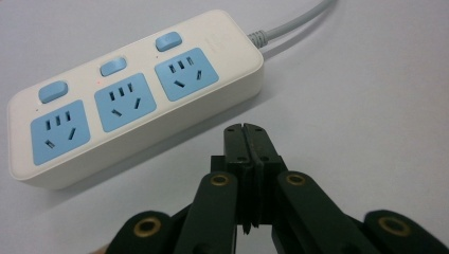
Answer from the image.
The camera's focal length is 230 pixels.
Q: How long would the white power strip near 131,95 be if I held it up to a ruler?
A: 0.163 metres
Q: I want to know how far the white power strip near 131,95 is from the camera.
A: 0.145 metres
